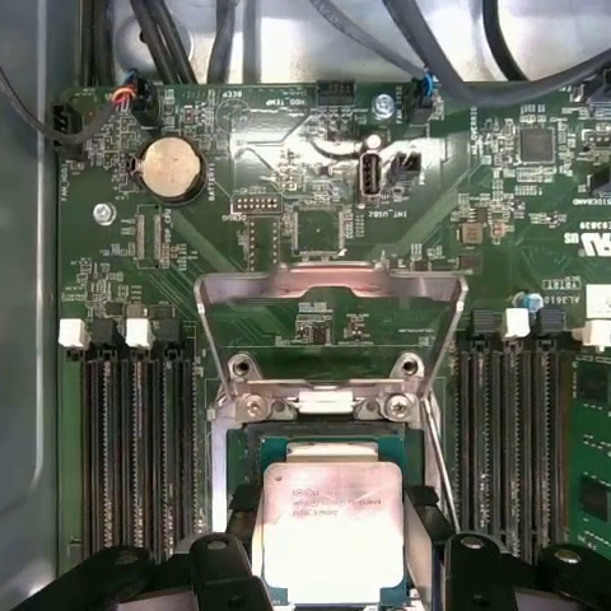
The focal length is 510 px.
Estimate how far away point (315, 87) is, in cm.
17.0
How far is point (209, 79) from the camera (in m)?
0.18
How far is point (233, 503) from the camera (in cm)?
14.0
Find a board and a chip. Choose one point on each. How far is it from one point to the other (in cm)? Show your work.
Board: pixel (518, 203), depth ≈ 16.9 cm
Chip: pixel (535, 139), depth ≈ 16.9 cm
Difference in the image plane ≈ 2.2 cm
Depth difference = 16.9 - 16.9 = 0.0 cm
Straight-line distance = √(difference in the image plane² + depth difference²) = √(2.2² + 0.0²) = 2.2 cm
